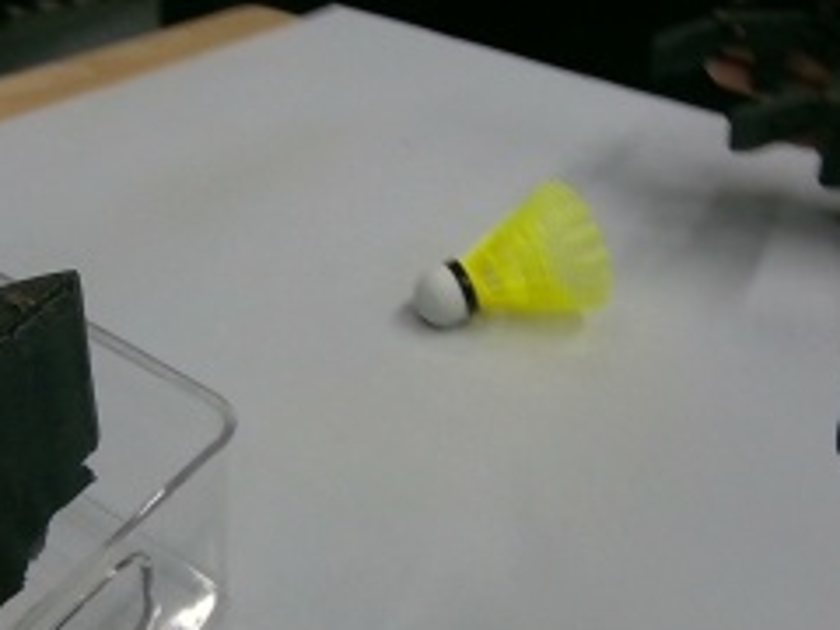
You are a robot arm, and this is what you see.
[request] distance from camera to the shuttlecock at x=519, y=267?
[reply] ~13.3 in
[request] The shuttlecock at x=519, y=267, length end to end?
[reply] ~2.9 in
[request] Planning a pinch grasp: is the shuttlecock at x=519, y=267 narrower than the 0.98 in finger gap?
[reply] no
